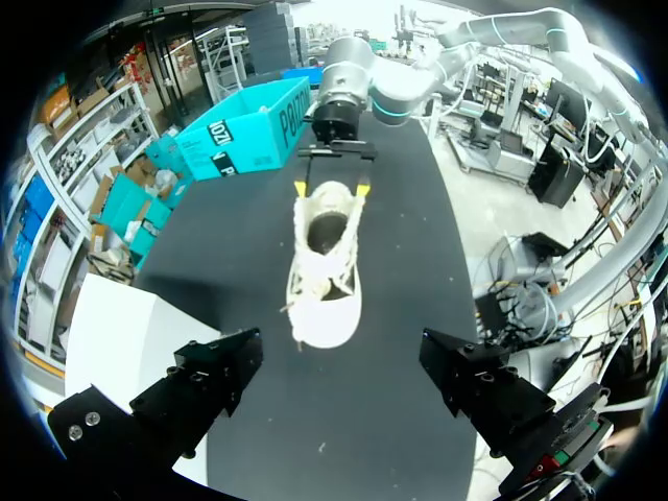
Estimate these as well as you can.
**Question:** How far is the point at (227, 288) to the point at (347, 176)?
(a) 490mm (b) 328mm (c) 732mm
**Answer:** (b)

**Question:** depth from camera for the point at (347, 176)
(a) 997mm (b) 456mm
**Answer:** (b)

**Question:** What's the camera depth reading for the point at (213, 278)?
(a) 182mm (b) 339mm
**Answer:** (b)

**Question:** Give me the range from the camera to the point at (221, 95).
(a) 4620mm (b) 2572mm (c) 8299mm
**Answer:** (b)

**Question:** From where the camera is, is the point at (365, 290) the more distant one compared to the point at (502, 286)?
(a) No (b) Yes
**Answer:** (a)

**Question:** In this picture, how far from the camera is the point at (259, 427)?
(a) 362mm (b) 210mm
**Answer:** (b)

